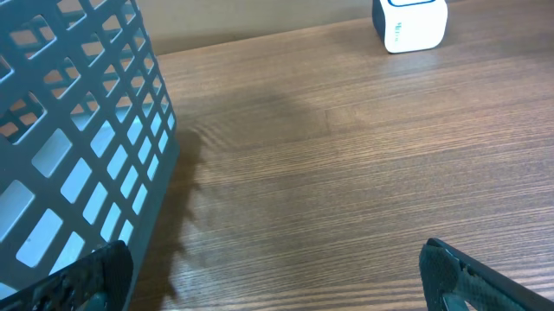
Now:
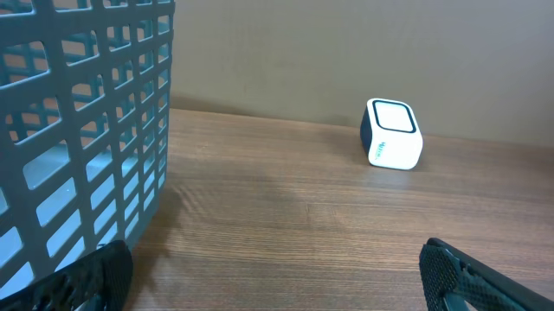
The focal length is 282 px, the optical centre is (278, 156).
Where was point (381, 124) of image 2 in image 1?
[394, 3]
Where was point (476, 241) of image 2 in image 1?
[519, 104]
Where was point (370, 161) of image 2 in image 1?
[388, 49]
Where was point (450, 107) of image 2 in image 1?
out of view
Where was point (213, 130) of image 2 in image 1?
[216, 63]
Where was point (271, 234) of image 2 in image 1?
[292, 148]
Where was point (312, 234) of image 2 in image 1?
[333, 138]
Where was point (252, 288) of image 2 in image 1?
[281, 199]
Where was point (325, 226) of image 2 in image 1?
[346, 128]
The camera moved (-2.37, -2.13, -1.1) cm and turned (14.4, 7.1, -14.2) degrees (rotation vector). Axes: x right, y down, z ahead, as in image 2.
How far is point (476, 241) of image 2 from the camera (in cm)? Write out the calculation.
Same point in image 1: (519, 104)
Lens distortion: small
Corrected for the turn = (519, 104) rotated by (-14.4, -7.1, 14.2) degrees = (463, 228)
Parallax in x = 463 - 476 = -13 px
Pixels from centre = 463 - 278 = 185 px
Depth = (focal length * move right - pixels from centre * move ahead) / parallax = (282 * (-2.37) - 185 * (-1.1)) / (-13) = (-668.34 - (-203.5)) / (-13) = -464.84 / (-13) = 35.8 cm
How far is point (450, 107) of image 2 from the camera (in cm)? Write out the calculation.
Same point in image 1: out of view, so can't triangulate
Depth by eye ~ 63.1 cm
